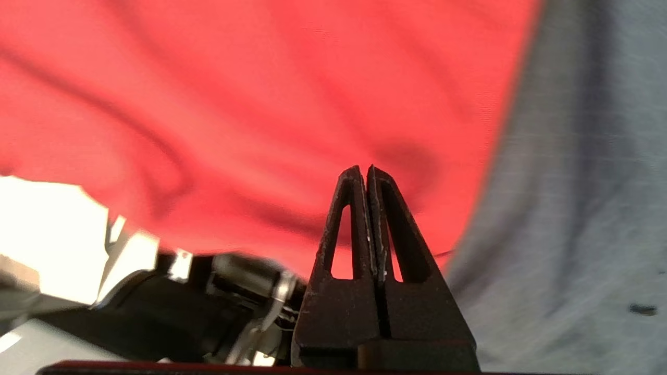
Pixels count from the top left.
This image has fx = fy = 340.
### Give me the range from the camera to the point at (208, 40).
Somewhere near 137 mm.

### Give me the range from the camera to the point at (54, 19).
Somewhere near 137 mm.

### In three-dimensional space, how far apart are the point at (54, 19) and the point at (208, 40)?
Best guess: 64 mm.

